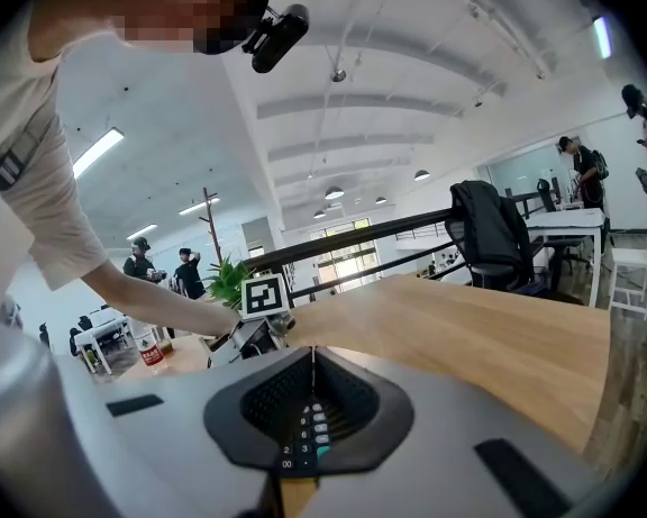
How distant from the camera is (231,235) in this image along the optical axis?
5369 millimetres

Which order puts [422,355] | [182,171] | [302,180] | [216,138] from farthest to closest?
[302,180]
[182,171]
[216,138]
[422,355]

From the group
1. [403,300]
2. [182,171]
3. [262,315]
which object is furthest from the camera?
[182,171]

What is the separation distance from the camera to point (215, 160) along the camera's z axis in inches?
134.27

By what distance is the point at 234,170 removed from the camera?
417.9 centimetres

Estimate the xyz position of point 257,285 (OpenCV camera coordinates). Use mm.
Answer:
(-100, 41, 246)

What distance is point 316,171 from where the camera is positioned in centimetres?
551.5

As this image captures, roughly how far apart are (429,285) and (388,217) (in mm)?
7864

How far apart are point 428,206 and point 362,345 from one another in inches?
285.62

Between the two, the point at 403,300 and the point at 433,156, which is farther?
the point at 433,156

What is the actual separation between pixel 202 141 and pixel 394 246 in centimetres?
766.9

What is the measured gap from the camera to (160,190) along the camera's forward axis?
3.408 meters

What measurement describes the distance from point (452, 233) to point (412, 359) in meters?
1.045

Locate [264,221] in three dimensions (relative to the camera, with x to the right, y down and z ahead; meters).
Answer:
(-2.020, -1.293, 5.595)

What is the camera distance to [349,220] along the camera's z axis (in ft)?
24.367

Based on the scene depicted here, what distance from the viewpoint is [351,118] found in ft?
11.211

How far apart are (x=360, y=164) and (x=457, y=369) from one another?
6635 mm

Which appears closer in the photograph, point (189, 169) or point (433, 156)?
point (189, 169)

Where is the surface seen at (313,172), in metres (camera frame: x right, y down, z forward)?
(-0.302, -2.982, 5.513)

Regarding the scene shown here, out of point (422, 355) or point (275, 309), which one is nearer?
point (275, 309)

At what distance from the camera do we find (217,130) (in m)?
2.551

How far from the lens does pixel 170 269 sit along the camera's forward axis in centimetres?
487.6

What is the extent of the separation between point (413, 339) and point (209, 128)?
411.9cm
